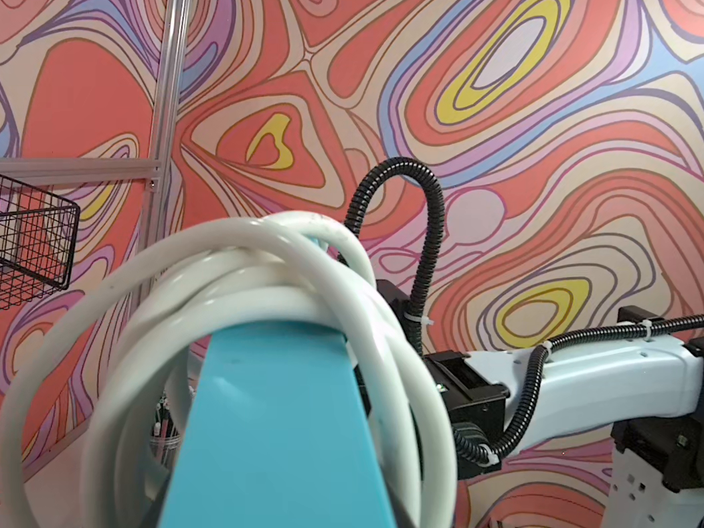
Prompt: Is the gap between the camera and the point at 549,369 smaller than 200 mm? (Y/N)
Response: N.

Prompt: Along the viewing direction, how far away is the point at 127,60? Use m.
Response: Roughly 0.685 m.

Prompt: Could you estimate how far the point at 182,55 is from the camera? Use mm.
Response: Roughly 786 mm.

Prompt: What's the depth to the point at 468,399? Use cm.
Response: Roughly 34.6 cm.

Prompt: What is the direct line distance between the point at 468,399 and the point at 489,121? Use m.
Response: Roughly 0.517 m.

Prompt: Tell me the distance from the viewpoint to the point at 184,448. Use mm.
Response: Roughly 70 mm.

